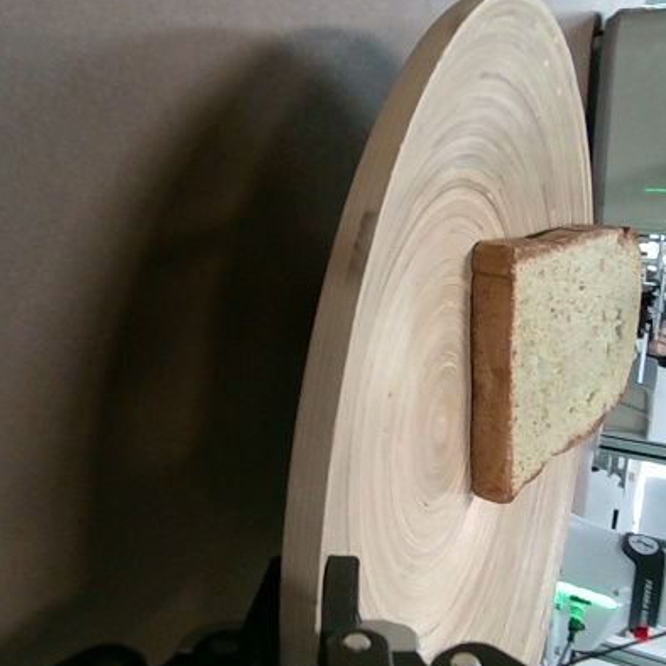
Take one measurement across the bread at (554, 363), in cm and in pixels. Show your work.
Actual size ≈ 10.6 cm
Opposite edges: (554, 454), (556, 231)
Size in the image = √((556 − 554)² + (454 − 231)²) = 223 px
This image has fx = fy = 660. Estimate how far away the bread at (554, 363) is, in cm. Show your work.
Distance from the camera = focal length × actual size ÷ size in the image = 660 × 10.6 ÷ 223 = 31.4 cm
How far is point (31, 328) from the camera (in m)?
0.12
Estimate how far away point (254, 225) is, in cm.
17.7
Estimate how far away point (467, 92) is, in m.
0.20
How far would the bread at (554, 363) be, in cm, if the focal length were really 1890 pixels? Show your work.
Distance from the camera = focal length × actual size ÷ size in the image = 1890 × 10.6 ÷ 223 = 89.8 cm
